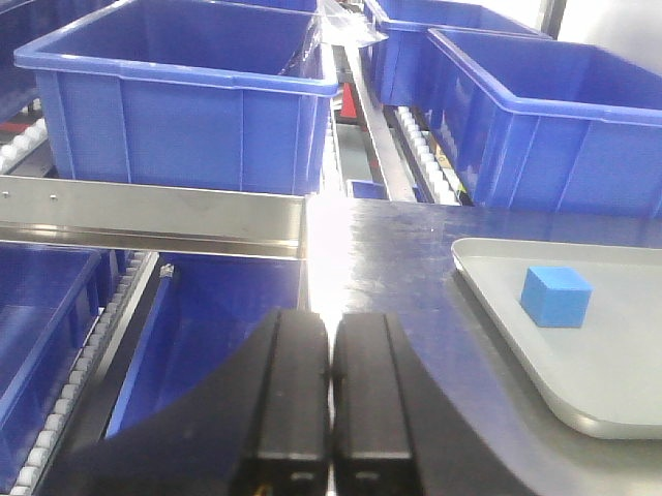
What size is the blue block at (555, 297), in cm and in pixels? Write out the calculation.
True size ≈ 4.6 cm
Edge pixels: (555, 325), (557, 266)
Apparent size = √((557 - 555)² + (325 - 266)²) = 59 px
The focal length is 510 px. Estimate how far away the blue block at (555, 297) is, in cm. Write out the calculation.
Distance from the camera = focal length · true size / apparent size = 510 · 4.6 / 59 = 39.8 cm
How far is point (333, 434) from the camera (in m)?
0.081
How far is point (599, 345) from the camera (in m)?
0.376
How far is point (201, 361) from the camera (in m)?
1.124
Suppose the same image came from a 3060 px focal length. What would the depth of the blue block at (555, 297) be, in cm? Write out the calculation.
Distance from the camera = focal length · true size / apparent size = 3060 · 4.6 / 59 = 238.6 cm
